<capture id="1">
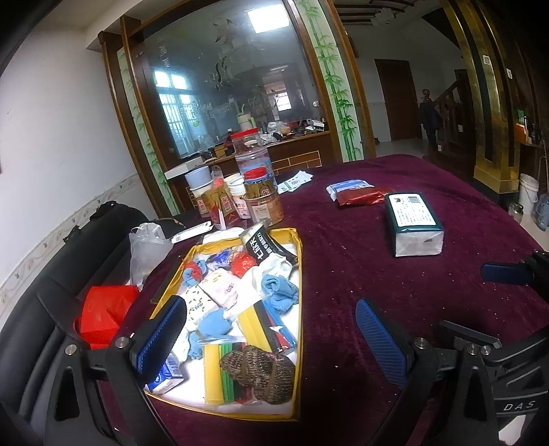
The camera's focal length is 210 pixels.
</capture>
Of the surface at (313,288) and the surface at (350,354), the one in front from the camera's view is the surface at (350,354).
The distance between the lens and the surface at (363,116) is 1.121 metres.
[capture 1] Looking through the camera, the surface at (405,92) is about 3.139 metres away.
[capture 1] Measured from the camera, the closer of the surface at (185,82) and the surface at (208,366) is the surface at (208,366).
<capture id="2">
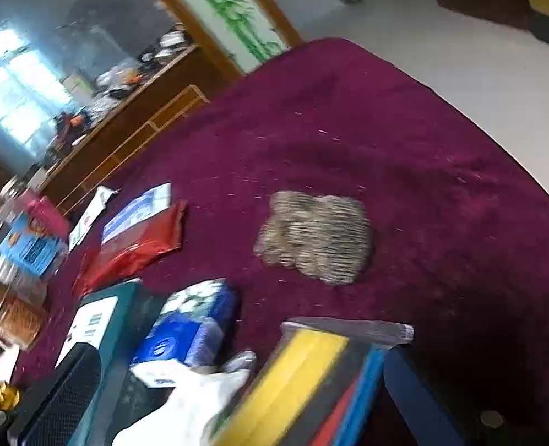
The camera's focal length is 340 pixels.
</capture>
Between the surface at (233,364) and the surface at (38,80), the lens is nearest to the surface at (233,364).
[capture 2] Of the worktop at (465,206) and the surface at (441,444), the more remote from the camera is the worktop at (465,206).
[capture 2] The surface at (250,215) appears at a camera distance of 0.293 metres.
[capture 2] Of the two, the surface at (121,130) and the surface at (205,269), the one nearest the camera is the surface at (205,269).
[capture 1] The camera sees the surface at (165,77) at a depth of 1.136 metres.
